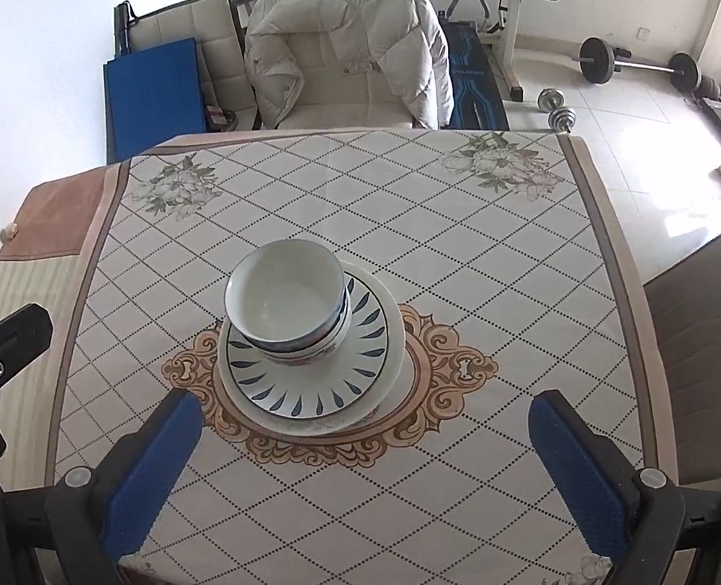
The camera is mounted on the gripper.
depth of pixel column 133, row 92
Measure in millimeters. 910
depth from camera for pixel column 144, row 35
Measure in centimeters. 89
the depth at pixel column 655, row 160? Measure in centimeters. 143
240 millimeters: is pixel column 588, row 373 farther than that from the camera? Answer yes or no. Yes.
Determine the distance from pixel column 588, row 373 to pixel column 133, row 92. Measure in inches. 50
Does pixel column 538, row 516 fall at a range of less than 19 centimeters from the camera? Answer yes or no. No.
